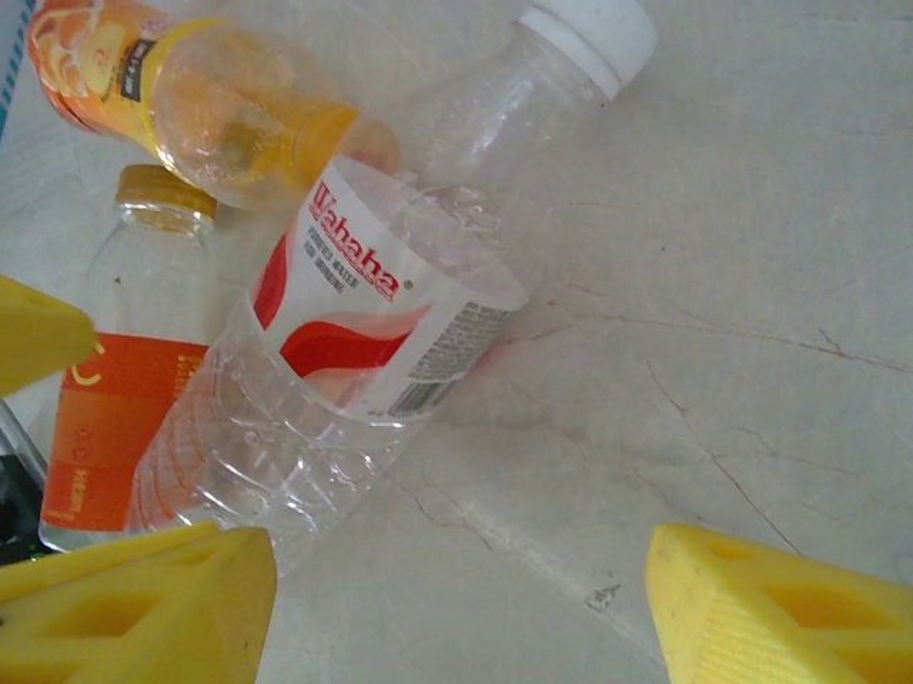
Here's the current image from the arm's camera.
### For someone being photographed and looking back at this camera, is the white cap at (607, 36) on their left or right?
left

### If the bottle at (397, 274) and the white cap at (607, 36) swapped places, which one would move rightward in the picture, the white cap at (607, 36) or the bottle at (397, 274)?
the bottle

